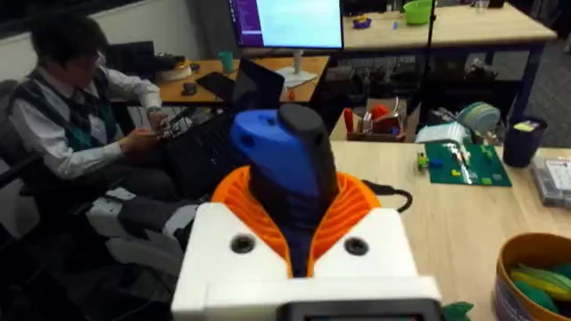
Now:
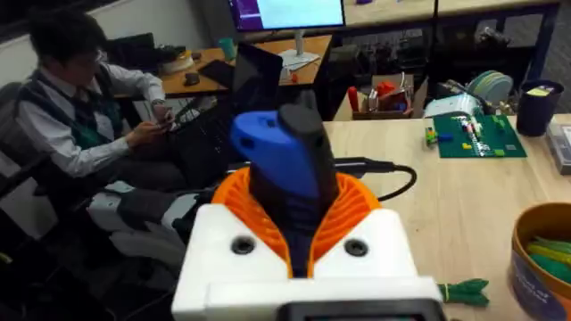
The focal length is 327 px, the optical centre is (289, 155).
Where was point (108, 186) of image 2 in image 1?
[109, 192]
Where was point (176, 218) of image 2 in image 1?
[177, 227]
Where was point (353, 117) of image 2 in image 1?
[348, 137]
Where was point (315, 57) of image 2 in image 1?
[312, 76]
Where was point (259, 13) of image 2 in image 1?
[260, 31]
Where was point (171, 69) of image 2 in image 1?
[169, 78]
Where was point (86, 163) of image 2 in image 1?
[77, 166]
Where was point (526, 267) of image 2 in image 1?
[509, 292]
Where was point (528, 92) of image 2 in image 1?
[515, 126]
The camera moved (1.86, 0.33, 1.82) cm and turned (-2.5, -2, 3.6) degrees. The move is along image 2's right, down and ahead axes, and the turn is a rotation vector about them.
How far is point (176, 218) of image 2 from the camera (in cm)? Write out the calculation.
In image 1: (177, 227)
Lens distortion: small
With the camera's turn undone = (177, 227) rotated by (2.5, 2, -3.6) degrees = (195, 218)
Disparity in x = 195 − 176 = 19 px
Pixels from centre = 195 − 289 = -94 px
Depth = (focal length × move right − pixels from centre × move ahead) ÷ disparity = (327 × 1.86 − (-94) × 1.82) ÷ 19 = (608.22 − (-171.08)) ÷ 19 = 779.3 ÷ 19 = 41.0 cm
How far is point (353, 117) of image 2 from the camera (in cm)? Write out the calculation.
In image 1: (348, 137)
Lens distortion: small
With the camera's turn undone = (348, 137) rotated by (2.5, 2, -3.6) degrees = (358, 118)
Disparity in x = 358 − 353 = 5 px, too small to triangulate
Depth by eye ≈ 97.2 cm
